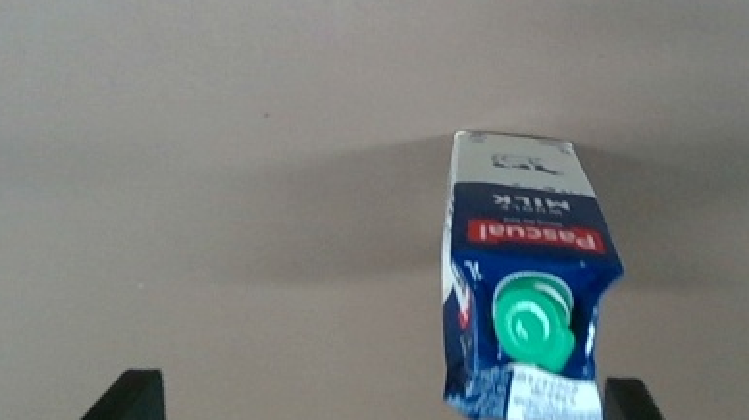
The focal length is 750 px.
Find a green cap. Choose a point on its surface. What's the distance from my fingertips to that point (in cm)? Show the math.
Where the fingertips would meet: at (384, 417), depth ~ 16.4 cm
Green cap: at (534, 301), depth ~ 29.2 cm
Forward = object depth - fingertip depth = 29.2 - 16.4 = 12.8 cm
Right of the fingertips ~ 5.1 cm
Down from the fingertips ~ 0.3 cm
Straight-line distance = sqrt(forward**2 + right**2 + down**2) = sqrt(12.8**2 + 5.1**2 + 0.3**2) = 13.8 cm
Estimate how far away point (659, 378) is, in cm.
52.7
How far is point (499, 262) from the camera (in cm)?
30.3
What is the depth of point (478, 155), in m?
0.43
